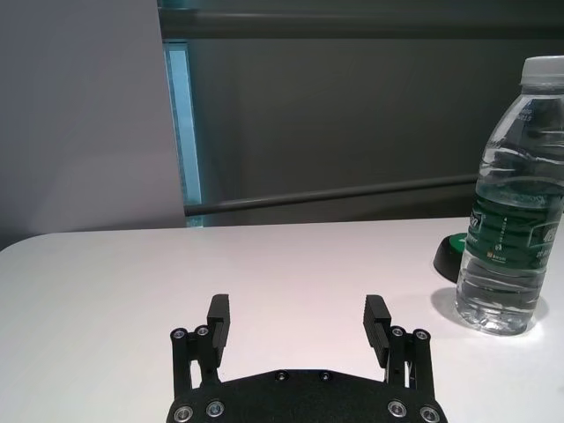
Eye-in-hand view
which is deeper the grey horizontal rail at (334, 195) or the point at (69, 43)
Answer in JSON.
=> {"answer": "grey horizontal rail at (334, 195)"}
which of the point at (51, 42) and the point at (19, 400) does the camera see from farther away
Answer in JSON.
=> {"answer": "point at (51, 42)"}
So how far away from us is the point at (372, 57) in this picture? (Unit: centimeters) Answer in JSON.
=> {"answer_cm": 81.2}
